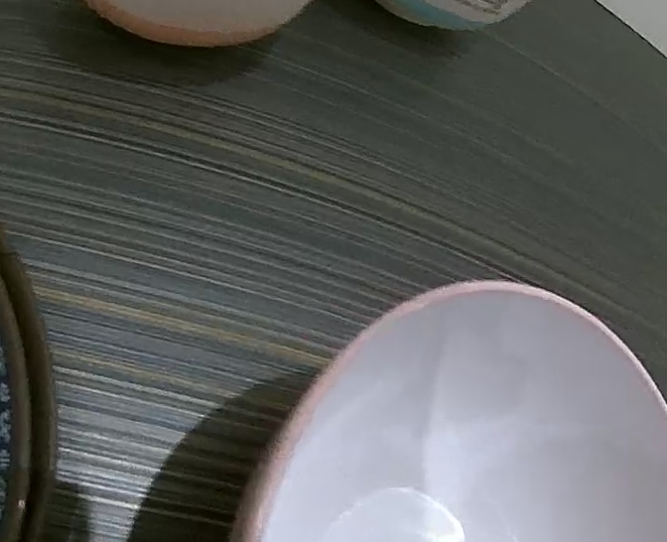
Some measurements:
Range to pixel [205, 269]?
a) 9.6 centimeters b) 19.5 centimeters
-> b
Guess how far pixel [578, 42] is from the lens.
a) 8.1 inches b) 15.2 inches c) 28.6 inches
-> b
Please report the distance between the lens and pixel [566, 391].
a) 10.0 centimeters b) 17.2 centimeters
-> b
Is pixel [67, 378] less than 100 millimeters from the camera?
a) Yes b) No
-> b
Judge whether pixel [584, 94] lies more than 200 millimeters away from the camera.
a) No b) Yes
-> b
